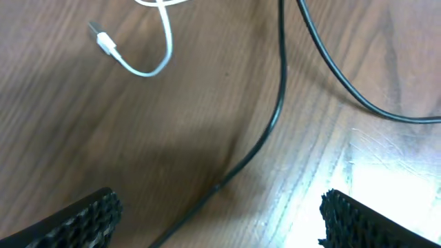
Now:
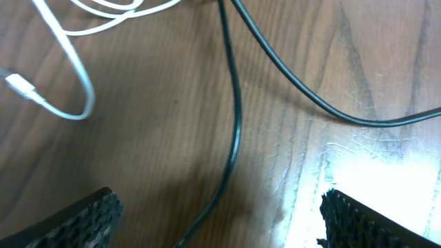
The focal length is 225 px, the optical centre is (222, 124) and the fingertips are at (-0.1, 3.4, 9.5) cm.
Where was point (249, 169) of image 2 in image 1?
[280, 139]
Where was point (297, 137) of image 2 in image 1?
[326, 119]
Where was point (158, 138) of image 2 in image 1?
[208, 102]
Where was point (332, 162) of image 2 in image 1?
[353, 145]
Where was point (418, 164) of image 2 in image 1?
[431, 160]
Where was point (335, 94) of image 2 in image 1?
[366, 87]
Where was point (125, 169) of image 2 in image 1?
[179, 122]
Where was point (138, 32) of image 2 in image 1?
[202, 9]
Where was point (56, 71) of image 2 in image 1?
[131, 35]
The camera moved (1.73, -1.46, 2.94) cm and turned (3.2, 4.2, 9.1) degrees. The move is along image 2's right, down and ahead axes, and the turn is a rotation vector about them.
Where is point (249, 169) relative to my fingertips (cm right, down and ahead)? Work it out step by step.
Match in image 1: (280, 139)
Lens distortion: small
With the camera's turn undone = (280, 139) rotated by (-3.2, -4.2, -9.1) degrees = (266, 143)
Disparity in y = 143 - 169 = -26 px
Pixels from centre = 143 - 124 = 19 px
Depth = (focal length × move down - pixels from centre × move ahead) / disparity = (225 × (-1.46) - 19 × 2.94) / (-26) = (-328.5 - 55.86) / (-26) = -384.36 / (-26) = 14.8 cm
Right of the camera = (x - centre x) × depth / focal length = (249 - 222) × 14.8 / 225 = 1.8 cm
Down from the camera = (y - centre y) × depth / focal length = (169 - 124) × 14.8 / 225 = 3.0 cm
Offset = (right, down, depth) - fingertips = (1.8, 3.0, 14.8) - (-0.1, 3.4, 9.5) = (1.9, -0.4, 5.3) cm
Between the fingers? no
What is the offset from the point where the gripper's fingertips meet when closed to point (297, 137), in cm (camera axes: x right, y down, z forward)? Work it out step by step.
Match in image 1: (326, 119)
Lens distortion: small
With the camera's turn undone = (326, 119) rotated by (-3.2, -4.2, -9.1) degrees = (305, 117)
Disparity in y = 117 - 137 = -20 px
Pixels from centre = 117 - 124 = -7 px
Depth = (focal length × move down - pixels from centre × move ahead) / disparity = (225 × (-1.46) - (-7) × 2.94) / (-20) = (-328.5 - (-20.58)) / (-20) = -307.92 / (-20) = 15.4 cm
Right of the camera = (x - centre x) × depth / focal length = (297 - 222) × 15.4 / 225 = 5.1 cm
Down from the camera = (y - centre y) × depth / focal length = (137 - 124) × 15.4 / 225 = 0.9 cm
Offset = (right, down, depth) - fingertips = (5.1, 0.9, 15.4) - (-0.1, 3.4, 9.5) = (5.2, -2.5, 5.9) cm
Between the fingers? no
